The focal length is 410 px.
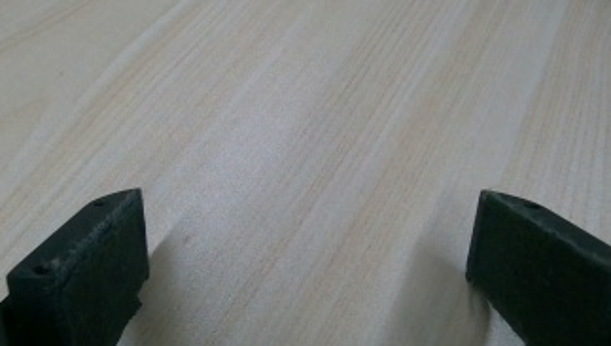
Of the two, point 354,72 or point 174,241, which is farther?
point 354,72

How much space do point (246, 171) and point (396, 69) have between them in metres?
0.063

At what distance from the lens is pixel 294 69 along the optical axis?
0.137 m

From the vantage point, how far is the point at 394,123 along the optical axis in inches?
5.07

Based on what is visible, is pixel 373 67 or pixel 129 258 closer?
pixel 129 258

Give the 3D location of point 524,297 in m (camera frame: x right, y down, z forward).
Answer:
(0.040, 0.023, 0.078)

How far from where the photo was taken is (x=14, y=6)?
141 mm

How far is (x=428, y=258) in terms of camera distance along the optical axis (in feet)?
0.353

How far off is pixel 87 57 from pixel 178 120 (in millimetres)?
42

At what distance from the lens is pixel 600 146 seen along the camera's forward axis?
0.429 feet

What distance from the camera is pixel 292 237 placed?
107 mm

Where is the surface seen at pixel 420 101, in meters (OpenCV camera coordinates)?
(0.036, -0.023, 0.134)

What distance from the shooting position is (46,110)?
0.120m

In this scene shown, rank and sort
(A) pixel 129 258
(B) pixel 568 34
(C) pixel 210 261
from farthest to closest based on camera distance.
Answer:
(B) pixel 568 34 → (C) pixel 210 261 → (A) pixel 129 258

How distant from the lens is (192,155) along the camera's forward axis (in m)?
0.116

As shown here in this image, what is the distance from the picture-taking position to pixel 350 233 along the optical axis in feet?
0.357

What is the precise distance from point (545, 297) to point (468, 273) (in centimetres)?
3.2

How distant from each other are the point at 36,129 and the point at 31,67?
0.027 metres

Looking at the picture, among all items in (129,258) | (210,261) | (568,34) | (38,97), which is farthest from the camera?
(568,34)

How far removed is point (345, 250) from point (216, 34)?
0.286ft

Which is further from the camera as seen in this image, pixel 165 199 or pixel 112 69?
pixel 112 69

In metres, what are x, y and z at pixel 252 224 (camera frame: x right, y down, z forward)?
(-0.014, 0.014, 0.107)

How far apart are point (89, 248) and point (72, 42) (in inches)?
3.99
